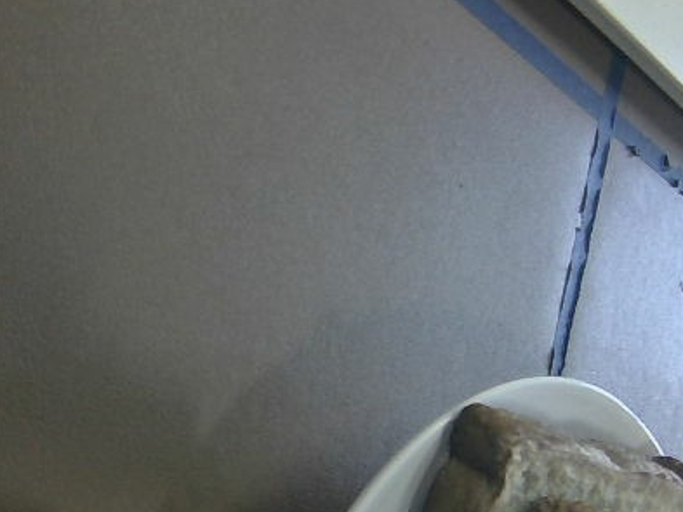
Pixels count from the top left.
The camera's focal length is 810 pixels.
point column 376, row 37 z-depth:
22.7 cm
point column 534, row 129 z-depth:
27.7 cm
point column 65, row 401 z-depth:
16.7 cm
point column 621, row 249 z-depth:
31.5 cm
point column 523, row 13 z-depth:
27.3 cm
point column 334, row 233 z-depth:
21.7 cm
